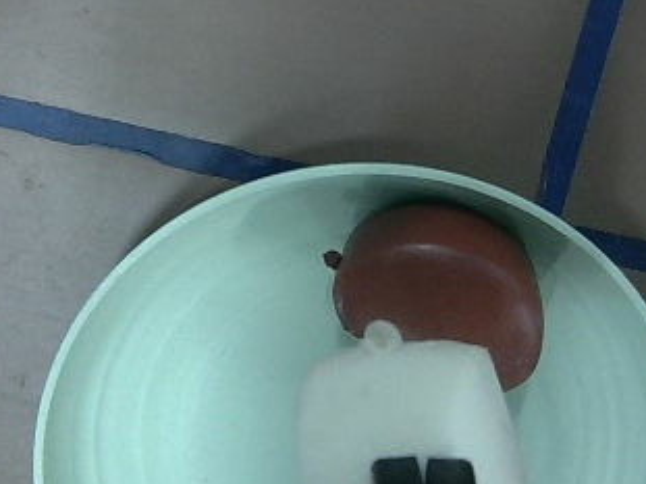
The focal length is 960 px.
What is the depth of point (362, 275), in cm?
26.5
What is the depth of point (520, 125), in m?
0.294
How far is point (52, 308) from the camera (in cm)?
30.5
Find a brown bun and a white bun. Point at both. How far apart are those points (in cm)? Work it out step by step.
Brown bun: at (439, 285), depth ~ 26.3 cm
White bun: at (414, 437), depth ~ 17.1 cm
Gap across the image ~ 2.2 cm
Depth gap = 26.3 - 17.1 = 9.2 cm
Total distance = sqrt(gap across the image**2 + depth gap**2) = sqrt(2.2**2 + 9.2**2) = 9.5 cm
